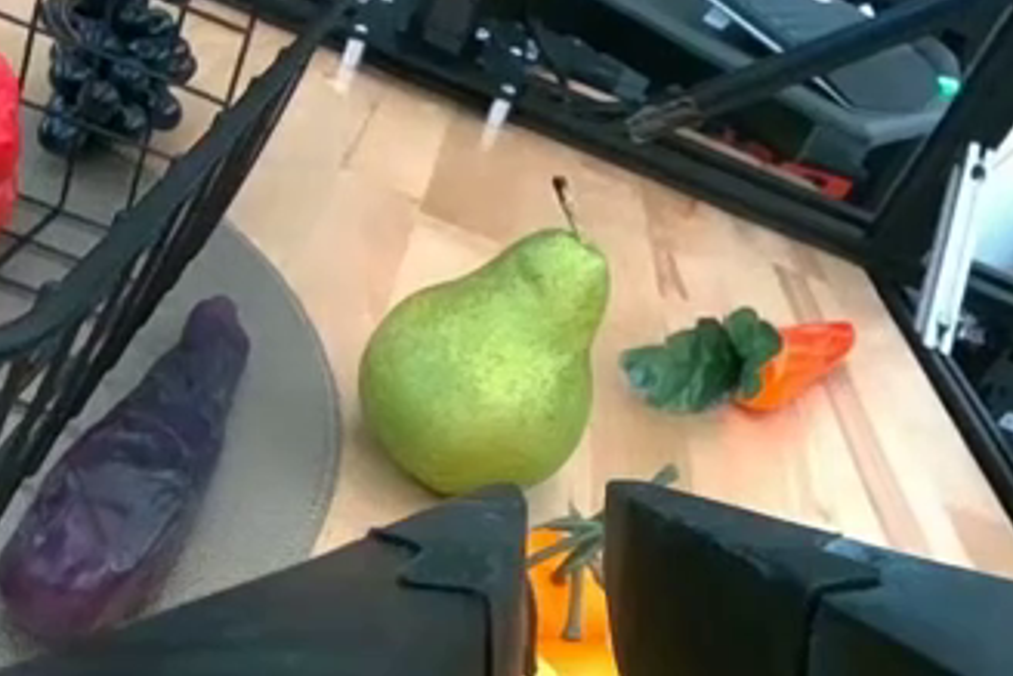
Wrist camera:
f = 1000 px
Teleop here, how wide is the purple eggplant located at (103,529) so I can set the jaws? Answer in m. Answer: About 0.033 meters across.
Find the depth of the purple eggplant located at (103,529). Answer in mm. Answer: 232 millimeters from the camera.
